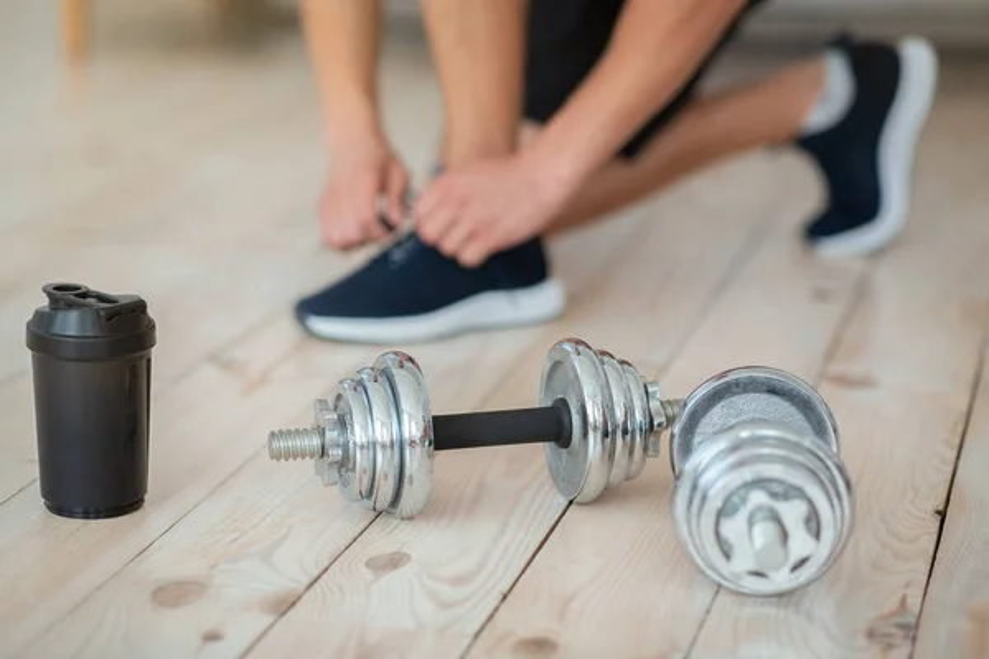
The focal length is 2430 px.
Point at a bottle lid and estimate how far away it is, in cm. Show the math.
Location: (89, 325)
Endpoints: (28, 322), (154, 328)
Apparent span = sqrt((154 - 28)^2 + (328 - 322)^2) = 126 px
Real span: about 10.5 cm
Depth = focal length * real span / apparent span = 2430 * 10.5 / 126 = 202.5 cm
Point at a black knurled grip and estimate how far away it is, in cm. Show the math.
Location: (503, 427)
Endpoints: (434, 434), (569, 422)
Apparent span = sqrt((569 - 434)^2 + (434 - 422)^2) = 136 px
Real span: about 11.8 cm
Depth = focal length * real span / apparent span = 2430 * 11.8 / 136 = 210.8 cm
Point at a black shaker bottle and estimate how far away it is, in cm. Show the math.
Location: (91, 399)
Endpoints: (86, 287), (94, 518)
Apparent span = sqrt((94 - 86)^2 + (518 - 287)^2) = 231 px
Real span: about 19.5 cm
Depth = focal length * real span / apparent span = 2430 * 19.5 / 231 = 205.1 cm
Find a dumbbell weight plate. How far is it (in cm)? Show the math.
Location: (750, 407)
Endpoints: (674, 420), (823, 401)
Apparent span = sqrt((823 - 674)^2 + (420 - 401)^2) = 150 px
Real span: about 12.7 cm
Depth = focal length * real span / apparent span = 2430 * 12.7 / 150 = 205.7 cm
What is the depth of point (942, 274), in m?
2.996
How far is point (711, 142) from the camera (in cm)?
296.9
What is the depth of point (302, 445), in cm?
205.7
